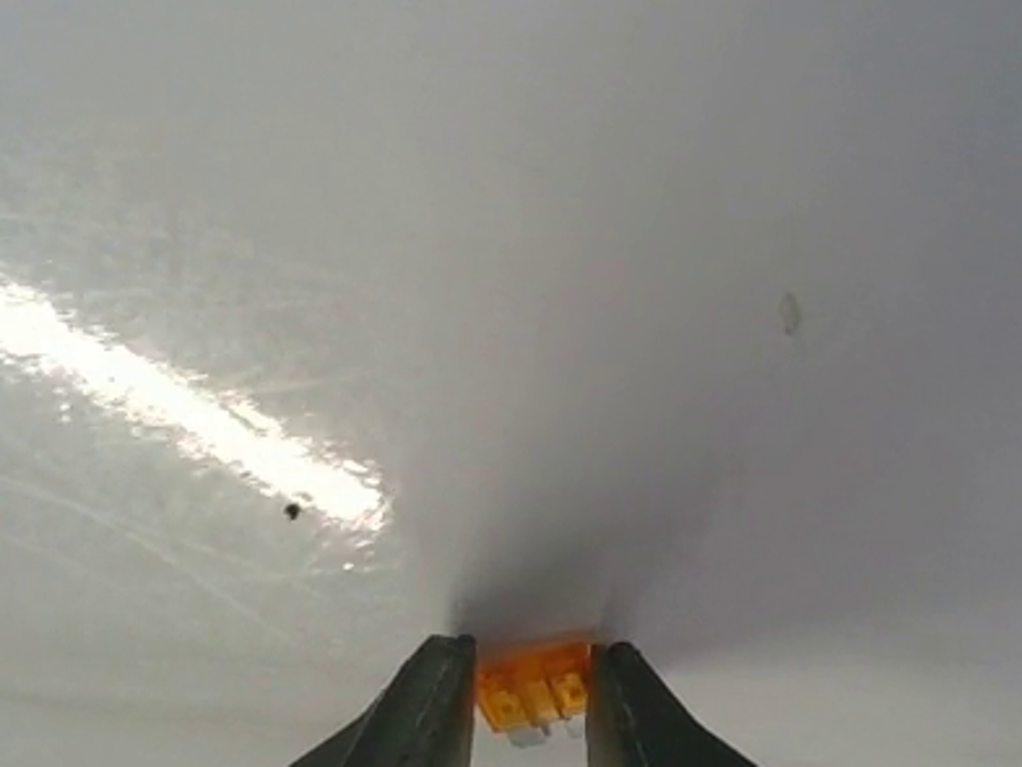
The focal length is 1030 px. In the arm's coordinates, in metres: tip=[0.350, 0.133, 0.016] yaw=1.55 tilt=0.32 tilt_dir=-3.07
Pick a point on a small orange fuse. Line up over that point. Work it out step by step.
Small orange fuse: at (534, 682)
Spot straight below the gripper: (510, 658)
Offset right in the picture: about 0.003 m
Offset up in the picture: about -0.003 m
Picture right, in the arm's axes = (cos(yaw), sin(yaw)) = (cos(1.55), sin(1.55)) = (0.021, 1.000)
Picture up, in the arm's axes = (-sin(yaw), cos(yaw)) = (-1.000, 0.021)
Move = offset right * picture right + offset up * picture up = 0.003 * (0.021, 1.000) + (-0.003) * (-1.000, 0.021) = (0.003, 0.003) m
New position = tip + move = (0.350, 0.133) + (0.003, 0.003) = (0.353, 0.136) m
Length of the move = sqrt(0.003^2 + 0.003^2) = 0.004 m
Lined up already (within 0.02 m)? 0.004 < 0.02, so yes
